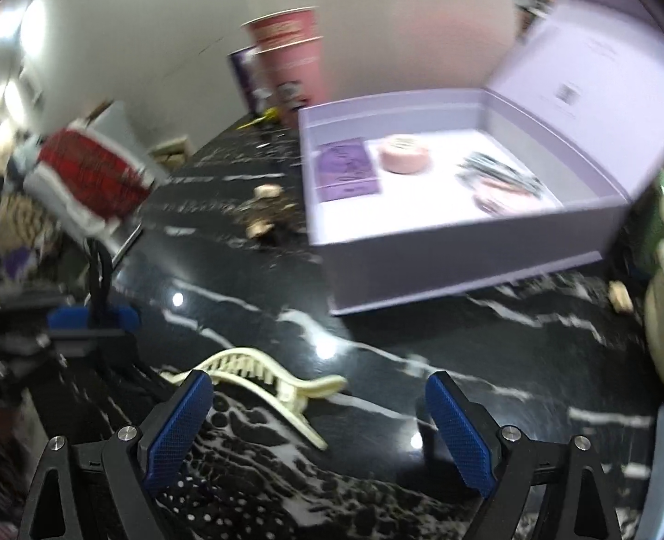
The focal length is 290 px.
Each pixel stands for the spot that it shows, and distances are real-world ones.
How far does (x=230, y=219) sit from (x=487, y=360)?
24.6cm

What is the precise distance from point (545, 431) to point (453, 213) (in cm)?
16.6

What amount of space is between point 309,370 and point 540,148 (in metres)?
0.279

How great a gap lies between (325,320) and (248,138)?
36.1 centimetres

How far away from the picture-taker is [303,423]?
0.419ft

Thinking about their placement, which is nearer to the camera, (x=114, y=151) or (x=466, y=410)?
(x=466, y=410)

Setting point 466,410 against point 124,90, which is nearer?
point 466,410

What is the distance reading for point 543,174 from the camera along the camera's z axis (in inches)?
8.22

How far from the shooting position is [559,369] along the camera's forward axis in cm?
11.8

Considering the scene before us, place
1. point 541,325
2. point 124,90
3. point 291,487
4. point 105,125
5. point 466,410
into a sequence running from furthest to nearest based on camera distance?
point 124,90
point 105,125
point 541,325
point 291,487
point 466,410

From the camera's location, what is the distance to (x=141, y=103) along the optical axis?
29.99 inches

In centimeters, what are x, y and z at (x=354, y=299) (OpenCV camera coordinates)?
(1.3, 1.7, 16.5)

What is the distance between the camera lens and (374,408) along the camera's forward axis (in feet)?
0.432

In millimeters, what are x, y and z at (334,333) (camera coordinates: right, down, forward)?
(2, 37, 164)

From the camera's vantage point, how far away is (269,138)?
0.384 metres

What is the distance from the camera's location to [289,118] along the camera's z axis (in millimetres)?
336

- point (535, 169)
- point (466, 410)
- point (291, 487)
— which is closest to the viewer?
point (466, 410)

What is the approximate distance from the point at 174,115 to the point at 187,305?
91.5 centimetres

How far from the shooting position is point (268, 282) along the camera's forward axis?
20.1 cm

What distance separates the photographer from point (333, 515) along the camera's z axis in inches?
3.86

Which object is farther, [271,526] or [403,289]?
[403,289]

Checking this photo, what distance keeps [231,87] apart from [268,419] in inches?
32.12

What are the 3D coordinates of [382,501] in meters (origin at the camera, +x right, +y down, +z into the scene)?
(0.025, 0.107, 0.099)
